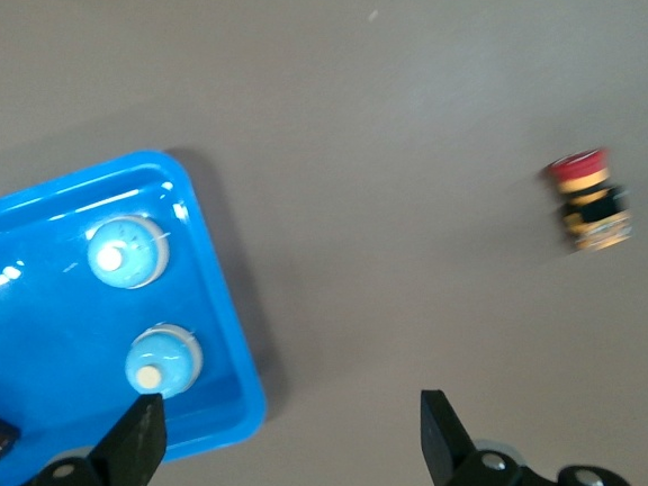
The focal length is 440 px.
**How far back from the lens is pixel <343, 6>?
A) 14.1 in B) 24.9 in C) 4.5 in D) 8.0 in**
A

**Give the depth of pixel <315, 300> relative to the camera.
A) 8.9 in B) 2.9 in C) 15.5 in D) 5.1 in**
C

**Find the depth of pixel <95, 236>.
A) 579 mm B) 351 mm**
B

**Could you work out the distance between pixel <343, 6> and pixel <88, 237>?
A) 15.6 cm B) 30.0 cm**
B

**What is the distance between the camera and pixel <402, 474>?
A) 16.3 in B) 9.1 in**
A

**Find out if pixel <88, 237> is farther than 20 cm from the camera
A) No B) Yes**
B

